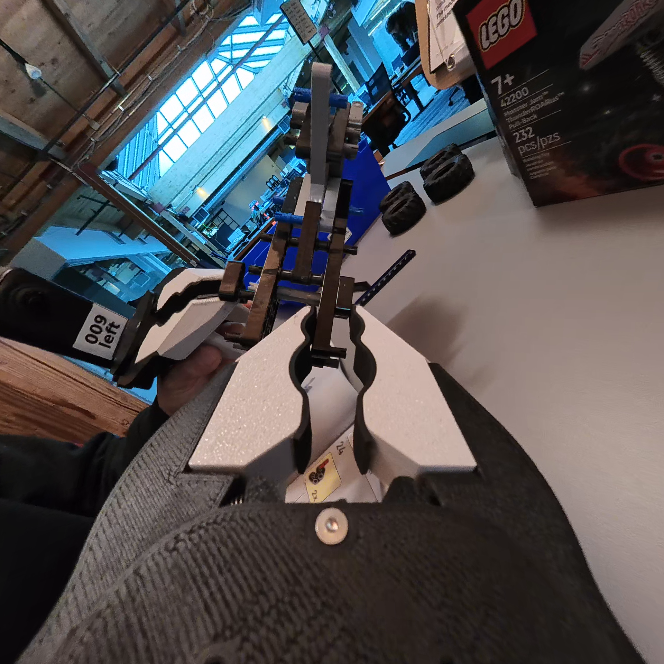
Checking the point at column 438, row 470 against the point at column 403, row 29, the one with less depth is the point at column 438, row 470.
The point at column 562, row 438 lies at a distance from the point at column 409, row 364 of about 8.0 cm.
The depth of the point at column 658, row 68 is 12.6 cm.
